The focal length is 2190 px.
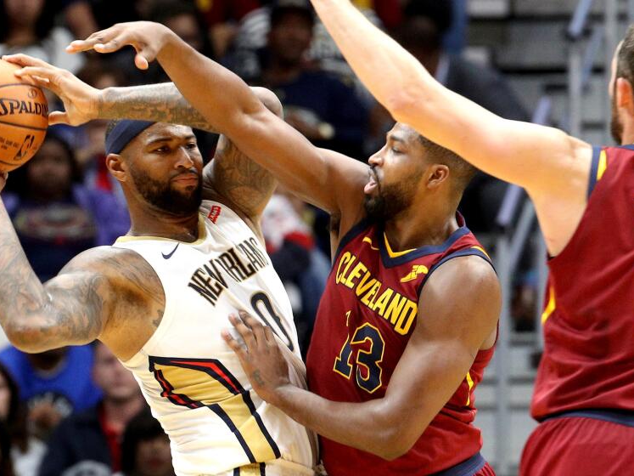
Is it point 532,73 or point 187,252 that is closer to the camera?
point 187,252

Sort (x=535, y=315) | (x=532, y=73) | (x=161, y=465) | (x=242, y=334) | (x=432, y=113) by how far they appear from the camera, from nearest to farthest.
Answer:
(x=432, y=113) → (x=242, y=334) → (x=161, y=465) → (x=535, y=315) → (x=532, y=73)

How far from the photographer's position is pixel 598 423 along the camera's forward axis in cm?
661

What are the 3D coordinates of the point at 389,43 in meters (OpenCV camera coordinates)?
(0.21, -0.56, 6.29)

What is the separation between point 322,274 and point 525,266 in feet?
8.48

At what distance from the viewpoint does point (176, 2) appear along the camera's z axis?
1770cm

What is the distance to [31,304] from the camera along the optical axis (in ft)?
22.9

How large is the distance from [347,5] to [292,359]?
2.30 meters

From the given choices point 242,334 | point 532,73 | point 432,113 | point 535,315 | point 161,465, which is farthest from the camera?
point 532,73

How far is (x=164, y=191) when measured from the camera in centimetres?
854

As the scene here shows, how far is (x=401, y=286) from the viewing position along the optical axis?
7.81 metres

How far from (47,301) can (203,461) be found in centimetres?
126

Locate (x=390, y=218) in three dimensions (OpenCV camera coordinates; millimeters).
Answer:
(275, -71, 8142)

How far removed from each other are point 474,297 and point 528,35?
12.6 meters

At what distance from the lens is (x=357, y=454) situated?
795 cm

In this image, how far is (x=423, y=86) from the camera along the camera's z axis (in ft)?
20.4

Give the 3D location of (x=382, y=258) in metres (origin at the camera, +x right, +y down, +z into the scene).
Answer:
(0.24, 0.08, 8.05)

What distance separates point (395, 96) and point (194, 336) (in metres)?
2.12

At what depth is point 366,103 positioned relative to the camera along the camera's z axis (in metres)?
18.3

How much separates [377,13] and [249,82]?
2.79 metres

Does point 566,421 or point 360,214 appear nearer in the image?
point 566,421

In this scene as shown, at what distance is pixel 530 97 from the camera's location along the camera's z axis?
64.0 ft

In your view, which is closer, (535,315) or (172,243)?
(172,243)
